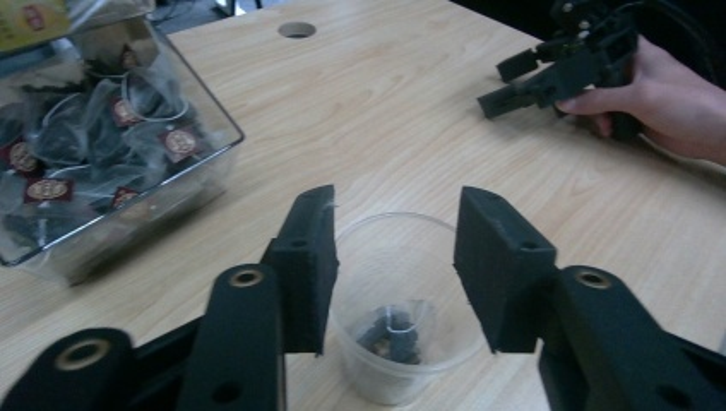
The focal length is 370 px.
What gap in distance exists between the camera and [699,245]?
0.942 ft

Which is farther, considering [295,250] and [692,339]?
[692,339]

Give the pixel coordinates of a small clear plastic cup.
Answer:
(403, 309)

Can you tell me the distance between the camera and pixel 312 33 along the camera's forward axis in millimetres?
482

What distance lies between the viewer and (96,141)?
0.212m

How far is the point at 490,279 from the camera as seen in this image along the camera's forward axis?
86 mm

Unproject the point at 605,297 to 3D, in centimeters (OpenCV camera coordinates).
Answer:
(4.2, 1.6, 6.4)

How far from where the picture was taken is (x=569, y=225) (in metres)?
0.294

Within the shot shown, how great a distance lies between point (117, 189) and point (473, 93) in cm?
34.9

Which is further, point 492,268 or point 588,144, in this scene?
point 588,144

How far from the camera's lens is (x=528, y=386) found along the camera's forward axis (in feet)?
0.695

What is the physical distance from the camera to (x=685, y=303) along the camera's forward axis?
0.829 feet

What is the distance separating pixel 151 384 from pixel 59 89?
9.62 inches

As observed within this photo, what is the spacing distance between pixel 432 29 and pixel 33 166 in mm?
466

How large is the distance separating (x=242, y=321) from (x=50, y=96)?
23.9 centimetres

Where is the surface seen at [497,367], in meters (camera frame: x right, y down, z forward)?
(0.079, 0.095, 0.218)

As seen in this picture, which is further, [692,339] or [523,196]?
[523,196]

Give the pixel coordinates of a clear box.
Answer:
[95, 146]

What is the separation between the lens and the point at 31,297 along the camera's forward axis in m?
0.231
